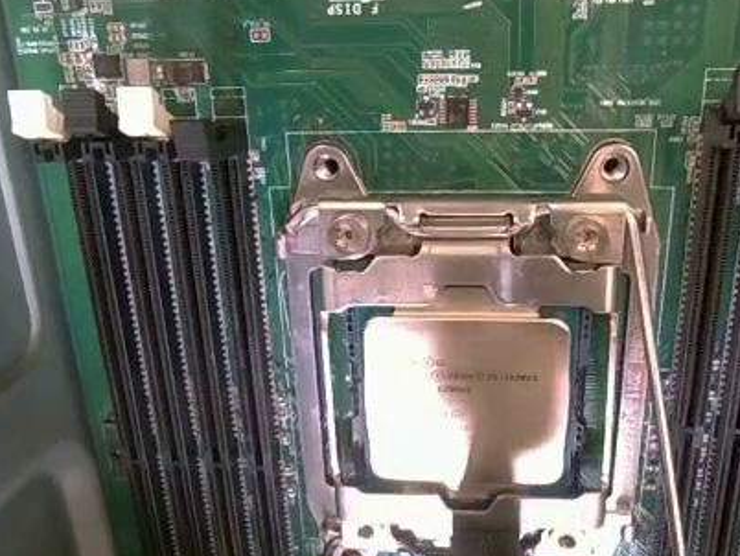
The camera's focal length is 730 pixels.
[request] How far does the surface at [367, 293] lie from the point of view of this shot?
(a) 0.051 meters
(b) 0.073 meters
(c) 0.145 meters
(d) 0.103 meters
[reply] (c)
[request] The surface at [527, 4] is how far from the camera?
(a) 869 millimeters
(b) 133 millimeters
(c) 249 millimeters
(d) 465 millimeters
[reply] (b)
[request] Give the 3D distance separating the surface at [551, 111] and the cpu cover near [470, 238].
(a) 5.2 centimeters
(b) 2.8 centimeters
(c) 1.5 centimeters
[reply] (b)
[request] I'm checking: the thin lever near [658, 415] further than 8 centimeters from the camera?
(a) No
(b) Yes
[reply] (b)
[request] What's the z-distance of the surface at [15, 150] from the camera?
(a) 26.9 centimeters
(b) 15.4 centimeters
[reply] (b)
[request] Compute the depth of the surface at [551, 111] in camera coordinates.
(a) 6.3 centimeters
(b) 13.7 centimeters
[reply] (b)
